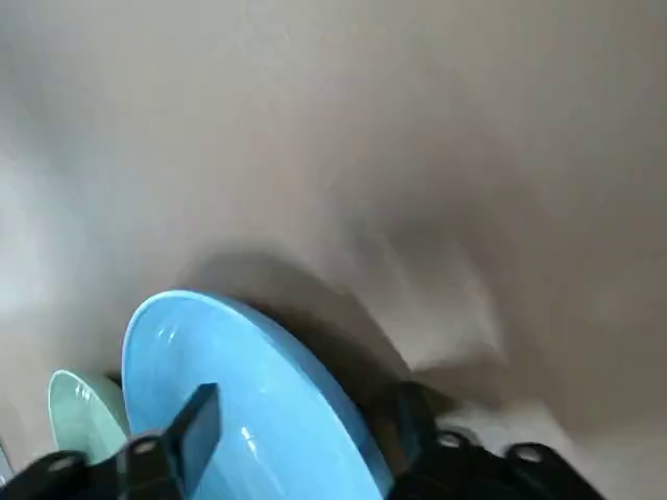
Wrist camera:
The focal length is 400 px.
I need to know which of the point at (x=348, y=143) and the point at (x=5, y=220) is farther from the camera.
point at (x=5, y=220)
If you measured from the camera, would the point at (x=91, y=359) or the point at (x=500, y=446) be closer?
point at (x=500, y=446)
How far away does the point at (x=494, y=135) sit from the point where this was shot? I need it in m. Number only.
0.113
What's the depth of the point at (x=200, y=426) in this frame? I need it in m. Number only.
0.123
